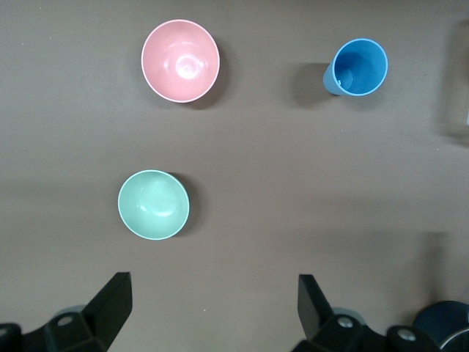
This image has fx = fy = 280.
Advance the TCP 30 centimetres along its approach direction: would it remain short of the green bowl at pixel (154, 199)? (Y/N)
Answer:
Y.
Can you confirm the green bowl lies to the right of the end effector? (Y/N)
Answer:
N.
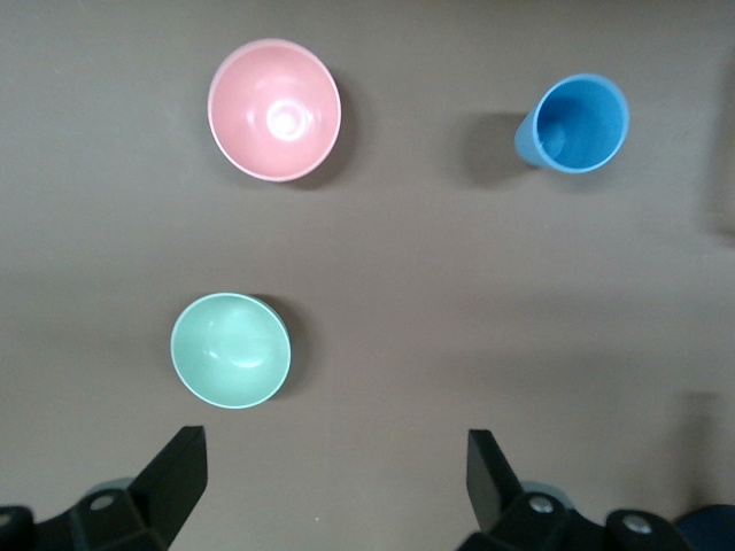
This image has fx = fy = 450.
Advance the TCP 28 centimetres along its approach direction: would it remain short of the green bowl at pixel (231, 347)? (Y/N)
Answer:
Y.
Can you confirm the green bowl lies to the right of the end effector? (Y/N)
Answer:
N.
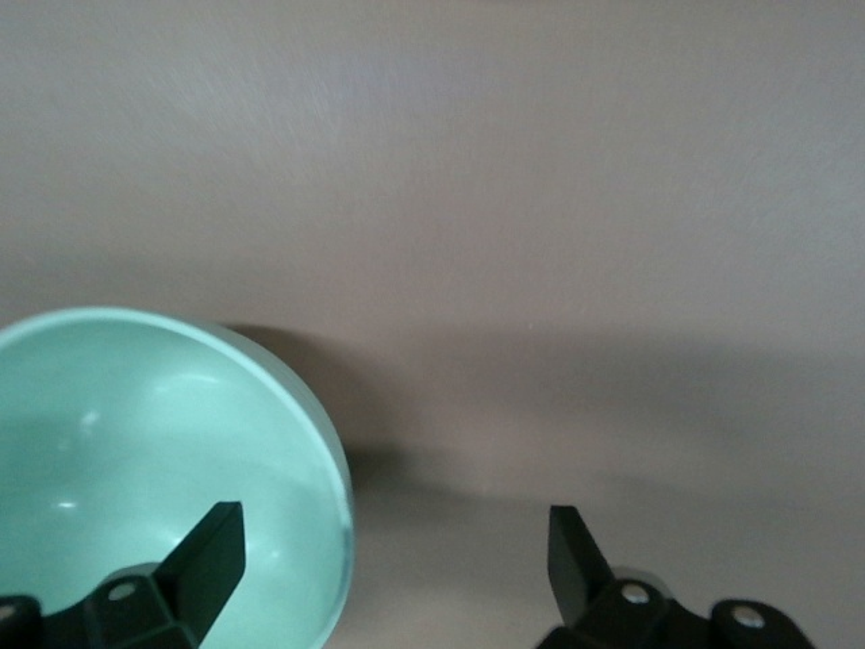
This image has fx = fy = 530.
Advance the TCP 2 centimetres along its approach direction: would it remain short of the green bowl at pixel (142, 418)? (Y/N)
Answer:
Y.
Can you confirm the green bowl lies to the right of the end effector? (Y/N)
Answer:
N.
